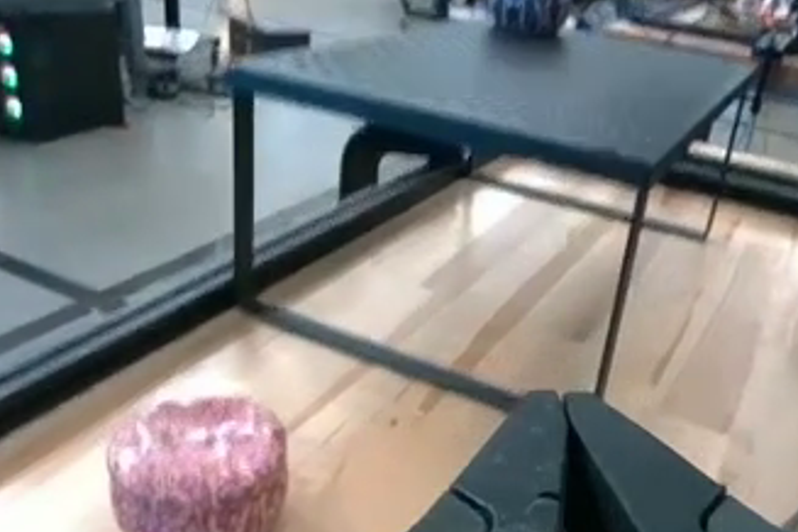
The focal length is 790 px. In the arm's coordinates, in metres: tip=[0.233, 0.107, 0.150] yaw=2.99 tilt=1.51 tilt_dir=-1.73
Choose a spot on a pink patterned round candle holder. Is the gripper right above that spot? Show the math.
Pink patterned round candle holder: at (198, 450)
Going straight down, the gripper lands: below the picture
Offset right in the picture: about -0.106 m
Offset up in the picture: about 0.148 m
Picture right, in the arm's axes = (cos(yaw), sin(yaw)) = (cos(2.99), sin(2.99)) = (-0.989, 0.151)
Picture up, in the arm's axes = (-sin(yaw), cos(yaw)) = (-0.151, -0.989)
Move = offset right * picture right + offset up * picture up = -0.106 * (-0.989, 0.151) + 0.148 * (-0.151, -0.989) = (0.082, -0.162) m
Goal = tip + move = (0.233, 0.107) + (0.082, -0.162) = (0.315, -0.055) m
Length of the move = sqrt(0.082^2 + (-0.162)^2) = 0.182 m
Lined up (within 0.02 m)? 0.182 >= 0.02, so no
